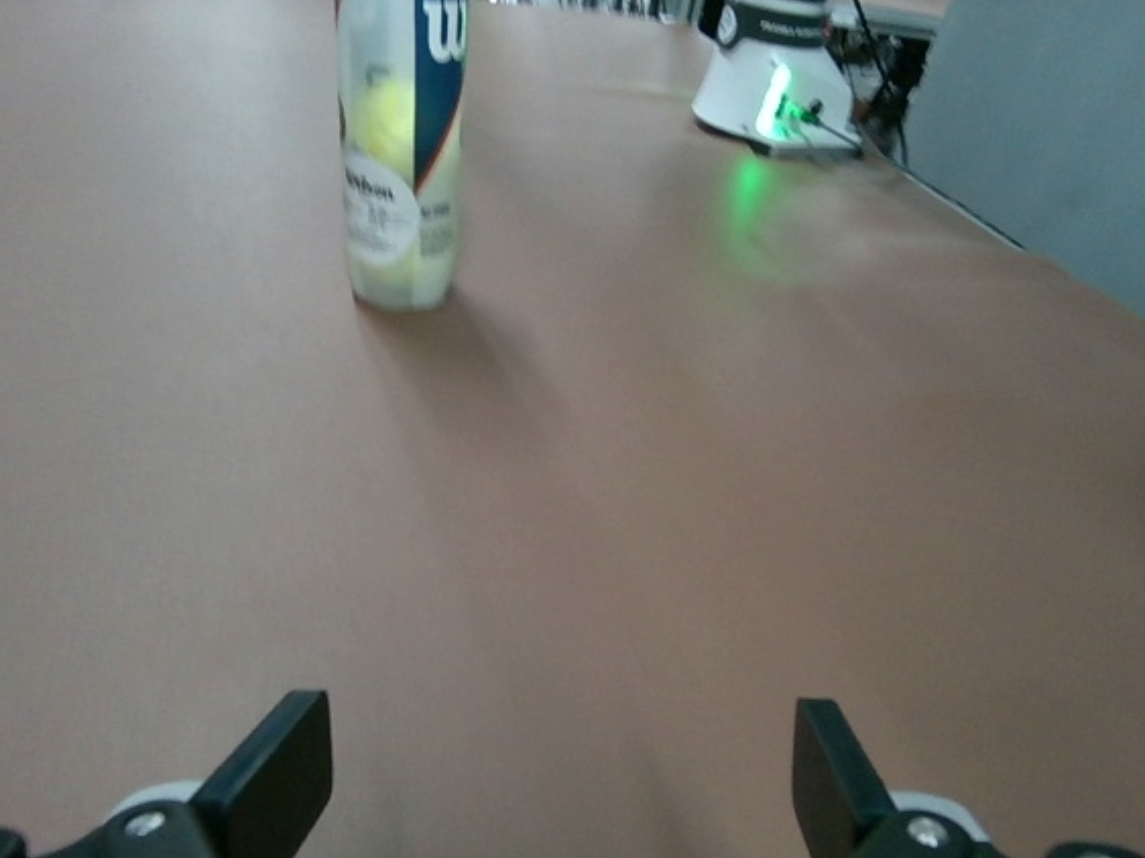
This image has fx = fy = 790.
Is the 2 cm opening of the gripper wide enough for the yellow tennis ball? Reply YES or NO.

NO

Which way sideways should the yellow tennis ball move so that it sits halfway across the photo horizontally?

right

